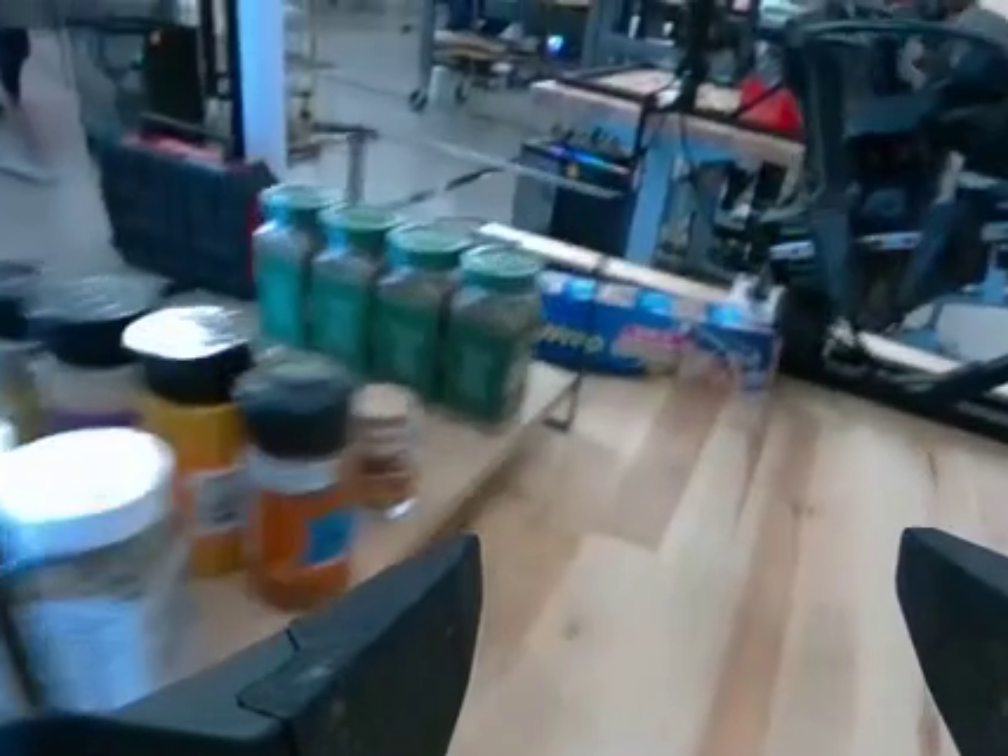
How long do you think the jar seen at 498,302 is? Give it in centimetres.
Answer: I make the jar seen at 498,302 about 11 cm.
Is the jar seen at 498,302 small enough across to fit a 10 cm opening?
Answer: Yes.
